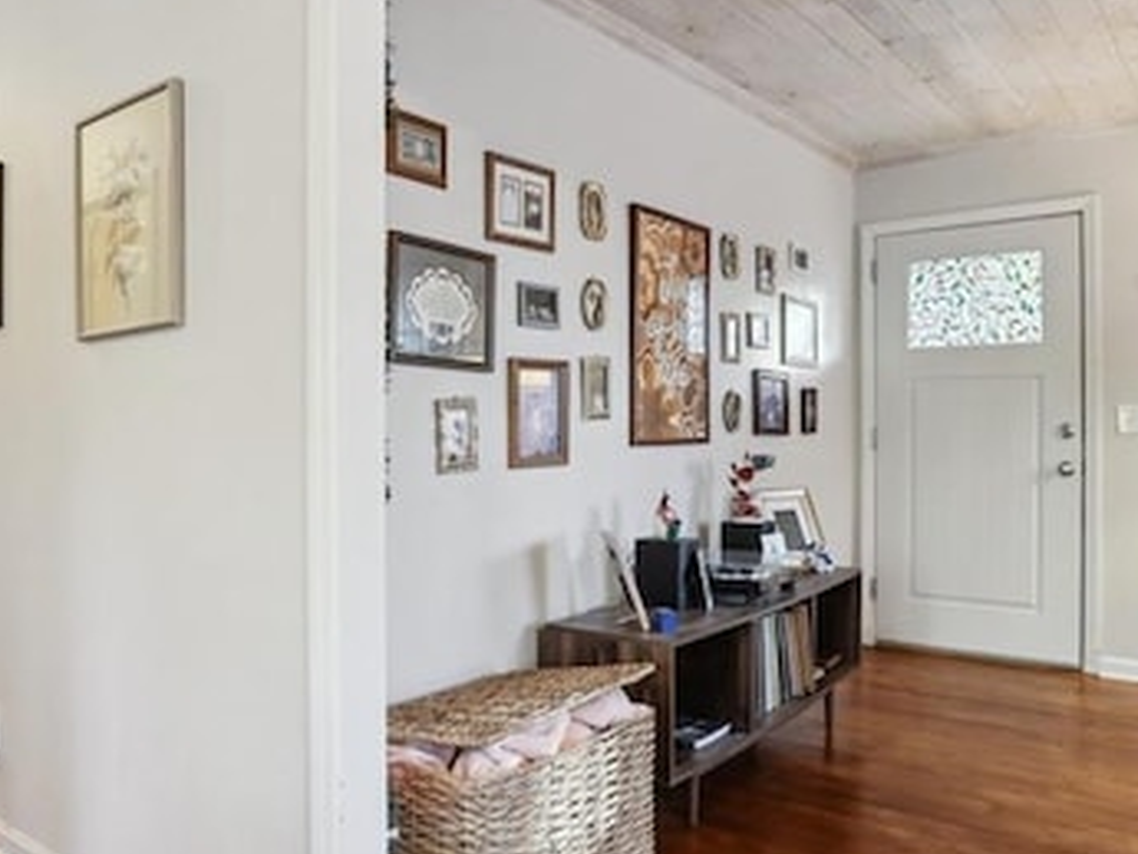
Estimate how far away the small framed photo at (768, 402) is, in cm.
401.6
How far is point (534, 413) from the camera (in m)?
2.781
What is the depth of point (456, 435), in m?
2.529
